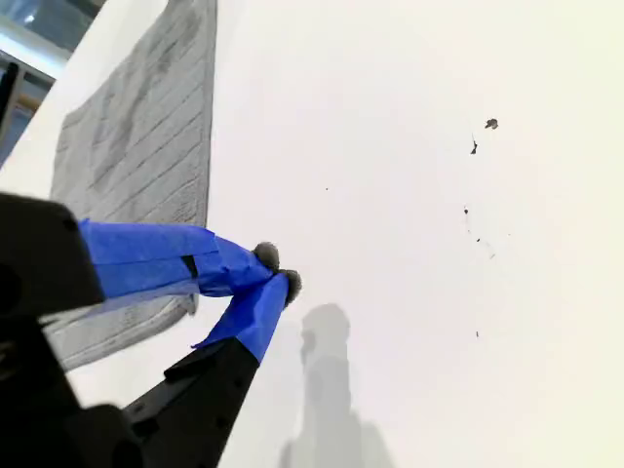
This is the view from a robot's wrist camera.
(1) The surface at (190, 27) — depth (centimetres)? Just the number.
Solution: 31.2
(2) So how far away from us is the surface at (469, 242) in this picture (centimetres)? Just the number.
Solution: 12.8
(3) Compared with the surface at (521, 210), is the towel at (146, 136) farther from the camera? Answer yes or no.
Solution: Yes.
